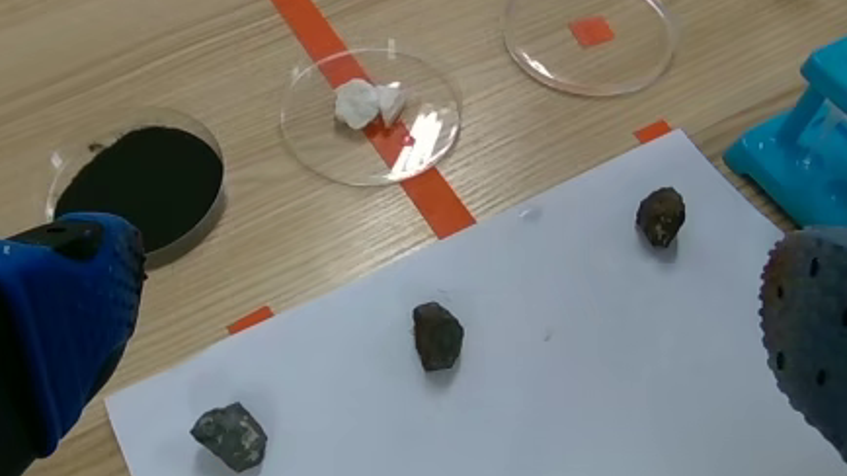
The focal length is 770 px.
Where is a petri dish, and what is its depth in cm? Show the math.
Location: (586, 32)
Edges: (504, 34), (678, 34)
Apparent span = 678 − 504 = 174 px
Real span ≈ 9.4 cm
Distance = focal length × real span ÷ apparent span = 770 × 9.4 ÷ 174 = 41.6 cm
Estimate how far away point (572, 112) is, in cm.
38.6
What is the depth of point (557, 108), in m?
0.39
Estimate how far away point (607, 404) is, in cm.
30.6
